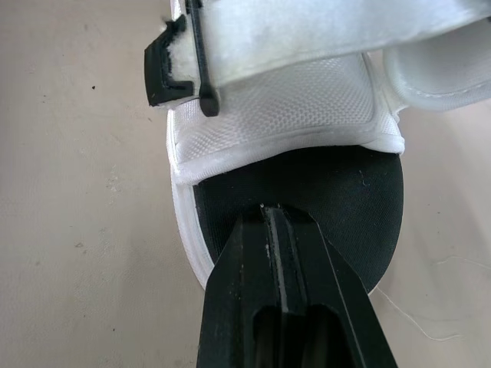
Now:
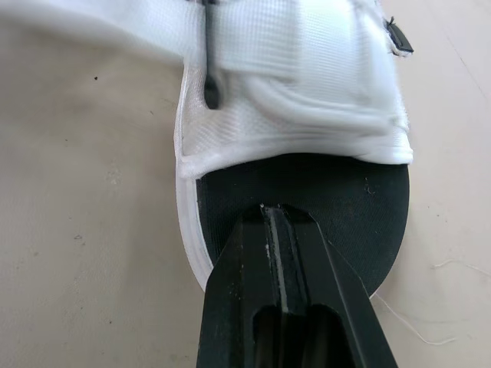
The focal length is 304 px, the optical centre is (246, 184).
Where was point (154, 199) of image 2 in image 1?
[154, 205]
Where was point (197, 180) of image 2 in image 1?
[194, 186]
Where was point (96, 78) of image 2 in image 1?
[93, 87]
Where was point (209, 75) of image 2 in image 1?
[203, 83]
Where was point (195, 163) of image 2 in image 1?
[191, 170]
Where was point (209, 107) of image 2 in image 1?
[205, 114]
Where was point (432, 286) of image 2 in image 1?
[433, 282]
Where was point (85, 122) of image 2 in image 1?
[83, 131]
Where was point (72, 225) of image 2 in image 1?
[73, 233]
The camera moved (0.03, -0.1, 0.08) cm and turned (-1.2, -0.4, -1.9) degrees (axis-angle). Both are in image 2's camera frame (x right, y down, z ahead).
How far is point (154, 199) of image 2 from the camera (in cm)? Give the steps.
Same point in image 1: (154, 205)
Lens distortion: small
With the camera's turn undone = (154, 205) rotated by (1.2, 0.4, 1.9) degrees = (156, 196)
Disparity in y = 196 - 199 = -3 px, too small to triangulate
Depth ≈ 9.7 cm
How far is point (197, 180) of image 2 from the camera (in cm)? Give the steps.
Same point in image 1: (194, 186)
Lens distortion: small
With the camera's turn undone = (194, 186) rotated by (1.2, 0.4, 1.9) degrees = (196, 178)
Disparity in y = 178 - 180 = -2 px, too small to triangulate
Depth ≈ 9.2 cm
